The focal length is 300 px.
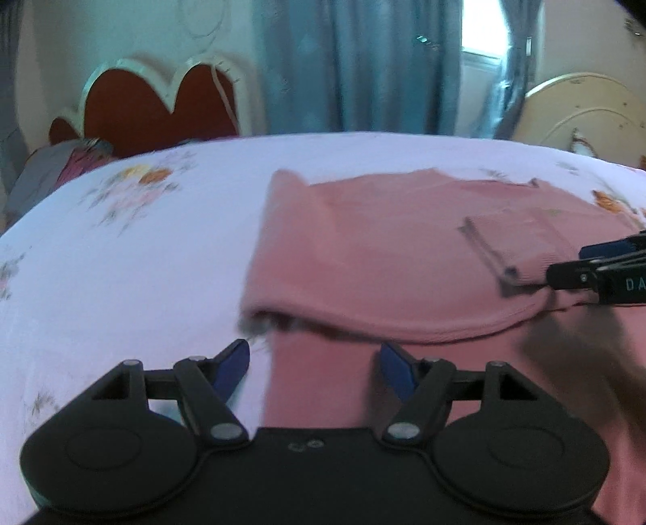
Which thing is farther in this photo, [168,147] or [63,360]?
[168,147]

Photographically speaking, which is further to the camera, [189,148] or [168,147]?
[168,147]

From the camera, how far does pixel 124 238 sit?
282mm

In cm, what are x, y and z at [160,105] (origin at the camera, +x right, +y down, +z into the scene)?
(-75.2, -79.7, 115.7)

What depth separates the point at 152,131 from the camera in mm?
1231

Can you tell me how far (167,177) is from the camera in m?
0.401

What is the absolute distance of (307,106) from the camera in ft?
3.776

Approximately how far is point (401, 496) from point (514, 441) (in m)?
0.031

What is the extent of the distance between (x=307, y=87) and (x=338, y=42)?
0.242 m

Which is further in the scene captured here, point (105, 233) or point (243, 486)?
point (105, 233)

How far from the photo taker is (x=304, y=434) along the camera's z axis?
2.41 inches

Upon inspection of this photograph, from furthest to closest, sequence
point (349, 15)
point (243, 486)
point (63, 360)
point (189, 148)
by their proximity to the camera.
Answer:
point (349, 15) → point (189, 148) → point (63, 360) → point (243, 486)

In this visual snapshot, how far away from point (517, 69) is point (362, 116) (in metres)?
0.795

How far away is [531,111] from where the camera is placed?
1.055 metres

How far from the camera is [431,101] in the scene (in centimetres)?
108.3

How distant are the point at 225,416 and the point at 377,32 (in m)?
1.330

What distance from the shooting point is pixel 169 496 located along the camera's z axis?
41mm

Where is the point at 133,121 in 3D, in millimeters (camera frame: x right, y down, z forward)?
(-927, -758, 1185)

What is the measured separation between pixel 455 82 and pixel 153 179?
1193 millimetres

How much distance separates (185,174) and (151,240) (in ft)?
0.543

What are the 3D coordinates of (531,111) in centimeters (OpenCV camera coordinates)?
(105.1, -78.6, 105.5)

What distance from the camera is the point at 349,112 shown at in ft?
3.834

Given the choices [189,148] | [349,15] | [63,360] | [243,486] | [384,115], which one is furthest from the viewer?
[384,115]
